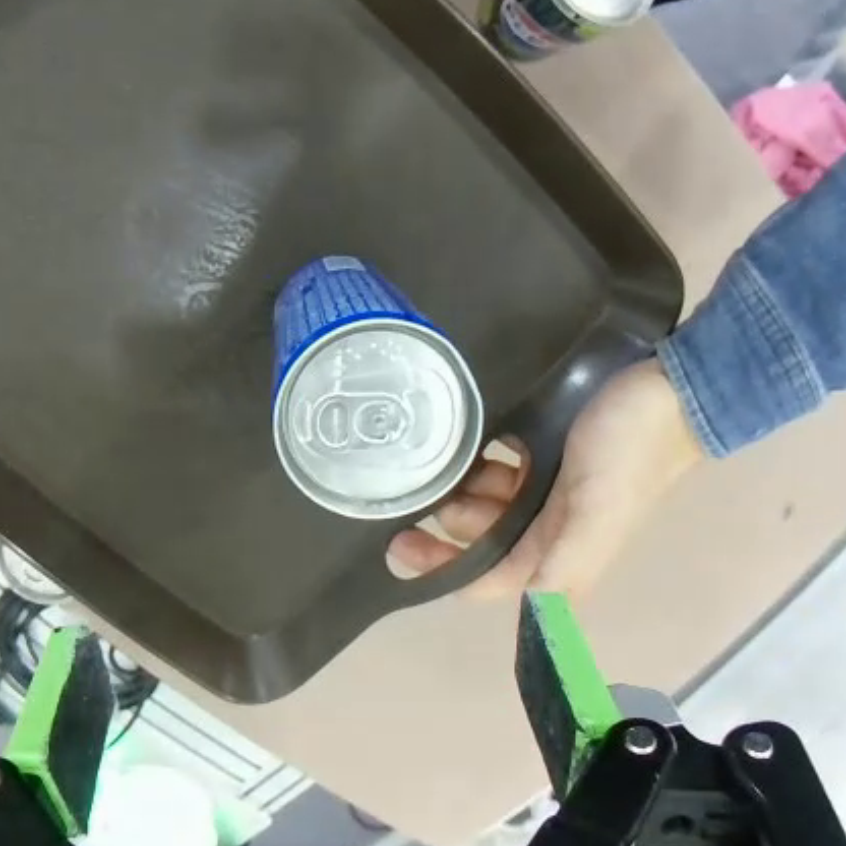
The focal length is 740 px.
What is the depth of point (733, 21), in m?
1.147
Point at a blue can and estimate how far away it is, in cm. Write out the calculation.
Location: (371, 411)
Edges: (273, 388), (478, 388)
Apparent size = 478 - 273 = 205 px
Physical size ~ 5.0 cm
Distance from the camera = focal length * physical size / apparent size = 740 * 5.0 / 205 = 18.0 cm
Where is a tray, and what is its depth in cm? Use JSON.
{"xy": [23, 226], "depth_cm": 27.9}
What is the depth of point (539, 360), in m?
0.330
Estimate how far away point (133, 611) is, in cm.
33.0
